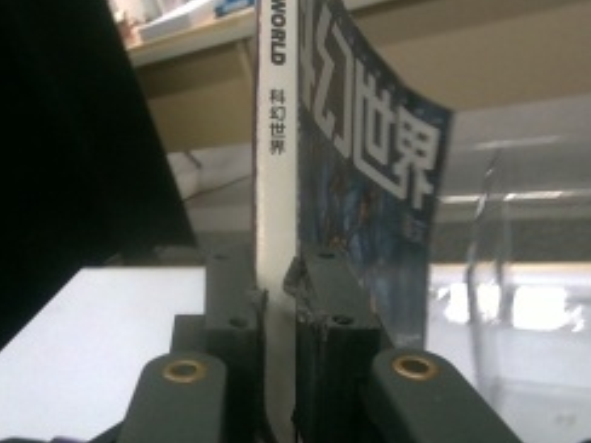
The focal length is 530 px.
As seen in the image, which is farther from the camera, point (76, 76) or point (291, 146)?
point (76, 76)

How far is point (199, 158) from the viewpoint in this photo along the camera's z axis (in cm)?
278.2

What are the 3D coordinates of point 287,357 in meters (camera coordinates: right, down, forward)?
(-0.002, 0.023, 0.088)

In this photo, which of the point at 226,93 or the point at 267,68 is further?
the point at 226,93

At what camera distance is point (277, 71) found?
0.328 ft

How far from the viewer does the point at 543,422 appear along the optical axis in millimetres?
321

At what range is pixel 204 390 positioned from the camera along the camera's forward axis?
63 millimetres

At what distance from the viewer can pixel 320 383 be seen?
0.077 m

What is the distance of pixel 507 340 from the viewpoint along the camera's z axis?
38.6 cm

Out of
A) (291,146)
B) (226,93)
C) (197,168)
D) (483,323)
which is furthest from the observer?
(197,168)

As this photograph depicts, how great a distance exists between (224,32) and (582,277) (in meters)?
1.420

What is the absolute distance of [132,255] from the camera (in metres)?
1.710

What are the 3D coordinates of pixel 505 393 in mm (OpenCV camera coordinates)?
(129, 108, 342)

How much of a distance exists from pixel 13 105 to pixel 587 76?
152.1 centimetres

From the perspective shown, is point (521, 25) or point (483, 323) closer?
point (483, 323)

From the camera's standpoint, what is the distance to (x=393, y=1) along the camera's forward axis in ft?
4.717

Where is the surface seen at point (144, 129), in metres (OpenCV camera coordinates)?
(-0.445, -0.270, 1.513)

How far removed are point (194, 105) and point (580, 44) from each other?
1115 millimetres

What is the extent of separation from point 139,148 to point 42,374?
1148mm

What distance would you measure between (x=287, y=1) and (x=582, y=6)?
1461 mm

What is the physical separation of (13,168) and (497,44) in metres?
1.352

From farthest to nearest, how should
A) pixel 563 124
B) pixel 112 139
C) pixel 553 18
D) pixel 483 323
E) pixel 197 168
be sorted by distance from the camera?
1. pixel 197 168
2. pixel 563 124
3. pixel 112 139
4. pixel 553 18
5. pixel 483 323

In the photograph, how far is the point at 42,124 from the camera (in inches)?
59.87
